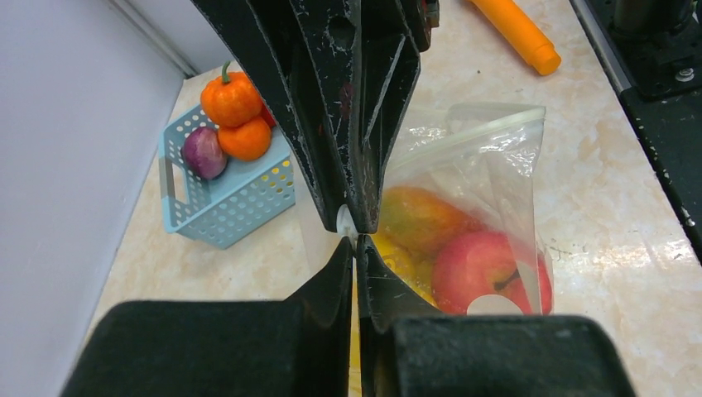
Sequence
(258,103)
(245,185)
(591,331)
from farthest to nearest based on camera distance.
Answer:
(258,103), (245,185), (591,331)

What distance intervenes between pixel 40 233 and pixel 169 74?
0.427m

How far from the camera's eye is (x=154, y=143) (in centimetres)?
70.7

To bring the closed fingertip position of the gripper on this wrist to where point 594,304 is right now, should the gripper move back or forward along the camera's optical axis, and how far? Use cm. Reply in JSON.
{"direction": "forward", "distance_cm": 13.5}

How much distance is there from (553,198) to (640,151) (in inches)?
3.44

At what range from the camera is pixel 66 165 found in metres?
0.546

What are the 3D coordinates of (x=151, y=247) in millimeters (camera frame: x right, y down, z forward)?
(-311, 74, 538)

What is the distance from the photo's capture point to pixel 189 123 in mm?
537

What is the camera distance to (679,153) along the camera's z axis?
0.311 m

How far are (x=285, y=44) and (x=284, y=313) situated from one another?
101mm

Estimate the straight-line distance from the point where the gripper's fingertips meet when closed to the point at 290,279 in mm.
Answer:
282

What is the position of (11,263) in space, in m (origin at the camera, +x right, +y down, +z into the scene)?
(-0.452, 0.085, 0.463)

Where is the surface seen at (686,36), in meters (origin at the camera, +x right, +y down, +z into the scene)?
(0.326, -0.160, 0.350)

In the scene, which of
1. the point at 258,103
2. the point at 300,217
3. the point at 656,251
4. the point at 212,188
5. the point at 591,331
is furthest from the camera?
the point at 212,188

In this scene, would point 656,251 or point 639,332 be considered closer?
point 639,332

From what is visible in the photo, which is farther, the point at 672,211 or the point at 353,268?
the point at 672,211

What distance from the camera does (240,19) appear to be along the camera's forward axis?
10.4 cm

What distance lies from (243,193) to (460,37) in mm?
360

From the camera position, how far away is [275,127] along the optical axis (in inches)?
21.70

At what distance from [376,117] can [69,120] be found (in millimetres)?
629

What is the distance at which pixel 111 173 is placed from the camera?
61.2 cm

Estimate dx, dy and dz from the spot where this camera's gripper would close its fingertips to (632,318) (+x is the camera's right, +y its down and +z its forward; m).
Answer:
(0.211, 0.073, 0.121)

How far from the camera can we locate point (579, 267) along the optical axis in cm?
30.1

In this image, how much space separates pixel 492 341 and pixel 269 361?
20 millimetres

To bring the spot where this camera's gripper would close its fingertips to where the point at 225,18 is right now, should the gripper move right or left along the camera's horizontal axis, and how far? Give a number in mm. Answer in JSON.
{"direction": "left", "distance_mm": 39}

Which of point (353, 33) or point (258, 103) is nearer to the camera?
point (353, 33)

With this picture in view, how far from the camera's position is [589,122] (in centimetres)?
36.1
